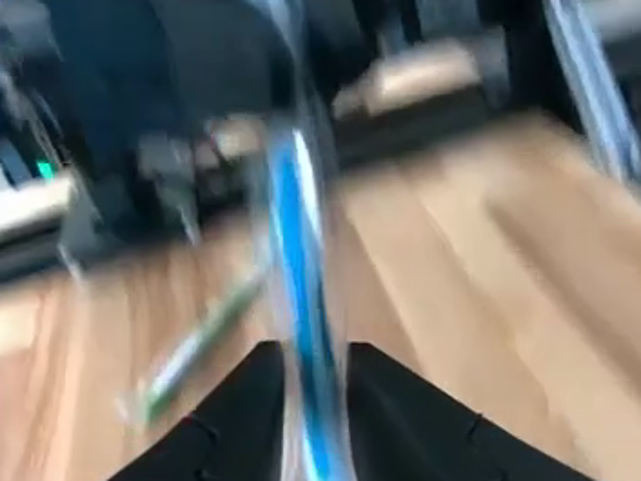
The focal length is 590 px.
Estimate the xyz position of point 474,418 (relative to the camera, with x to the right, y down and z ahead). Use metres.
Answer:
(0.019, 0.023, 0.076)

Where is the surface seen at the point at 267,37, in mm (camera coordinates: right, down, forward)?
(-8, -29, 85)

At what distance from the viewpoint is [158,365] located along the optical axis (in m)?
0.38

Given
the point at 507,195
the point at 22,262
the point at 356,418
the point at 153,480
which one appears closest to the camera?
the point at 153,480

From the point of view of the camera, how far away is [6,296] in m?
0.49

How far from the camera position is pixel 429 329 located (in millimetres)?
363

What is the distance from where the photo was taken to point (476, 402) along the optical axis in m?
0.32

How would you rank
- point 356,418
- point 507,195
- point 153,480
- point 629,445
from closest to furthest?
point 153,480 → point 356,418 → point 629,445 → point 507,195

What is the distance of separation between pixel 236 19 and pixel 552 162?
1.399 feet

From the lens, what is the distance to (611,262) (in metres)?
0.38

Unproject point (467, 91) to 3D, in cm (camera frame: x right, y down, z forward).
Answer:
(13.0, -13.3, 55.5)

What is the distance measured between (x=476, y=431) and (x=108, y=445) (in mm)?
322

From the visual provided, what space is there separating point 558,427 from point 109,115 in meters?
0.26

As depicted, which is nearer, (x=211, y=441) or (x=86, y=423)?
(x=211, y=441)

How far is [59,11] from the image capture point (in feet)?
0.38

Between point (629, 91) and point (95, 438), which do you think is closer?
point (95, 438)

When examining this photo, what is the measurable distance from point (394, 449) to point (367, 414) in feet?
0.04

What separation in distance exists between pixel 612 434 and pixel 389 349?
0.12 meters

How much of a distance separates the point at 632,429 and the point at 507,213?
7.18 inches

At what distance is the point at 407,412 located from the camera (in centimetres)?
7.7

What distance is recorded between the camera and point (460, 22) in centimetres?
18.5

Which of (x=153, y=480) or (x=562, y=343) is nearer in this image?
(x=153, y=480)

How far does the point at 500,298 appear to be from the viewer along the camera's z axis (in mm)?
373
